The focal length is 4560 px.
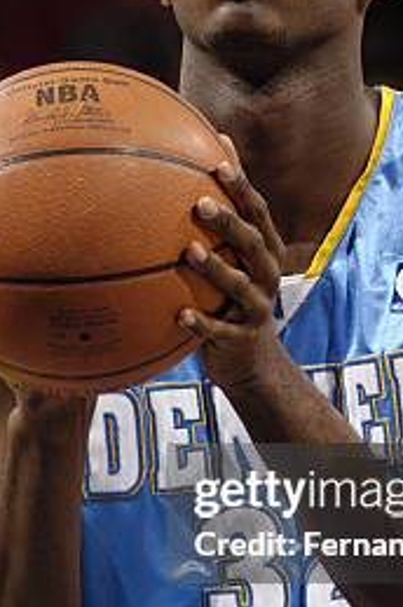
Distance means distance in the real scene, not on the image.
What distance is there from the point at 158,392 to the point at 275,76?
0.45m

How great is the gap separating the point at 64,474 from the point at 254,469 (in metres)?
0.71

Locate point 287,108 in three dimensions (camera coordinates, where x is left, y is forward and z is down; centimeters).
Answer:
(-11, 592, -25)

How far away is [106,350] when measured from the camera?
15.5 ft

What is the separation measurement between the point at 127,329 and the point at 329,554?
17.5 inches

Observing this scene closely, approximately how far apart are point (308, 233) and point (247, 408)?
1.19 m

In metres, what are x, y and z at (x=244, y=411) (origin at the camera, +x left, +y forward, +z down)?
(-0.05, 4.85, 0.11)

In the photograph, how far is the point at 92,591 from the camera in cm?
574

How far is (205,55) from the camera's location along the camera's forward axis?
5882mm

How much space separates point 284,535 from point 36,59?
714 inches

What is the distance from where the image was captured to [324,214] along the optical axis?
6.04 metres

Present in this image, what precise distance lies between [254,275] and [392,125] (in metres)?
1.60

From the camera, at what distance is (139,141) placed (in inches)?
191

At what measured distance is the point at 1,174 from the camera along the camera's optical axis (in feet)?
15.8

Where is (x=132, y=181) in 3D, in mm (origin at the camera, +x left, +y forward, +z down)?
(72, 4743, -127)

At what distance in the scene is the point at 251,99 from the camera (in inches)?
232

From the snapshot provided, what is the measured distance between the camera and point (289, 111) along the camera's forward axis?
5923 millimetres

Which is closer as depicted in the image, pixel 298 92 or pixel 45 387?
pixel 45 387

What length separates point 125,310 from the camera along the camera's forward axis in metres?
4.68

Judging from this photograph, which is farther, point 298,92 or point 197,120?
point 298,92
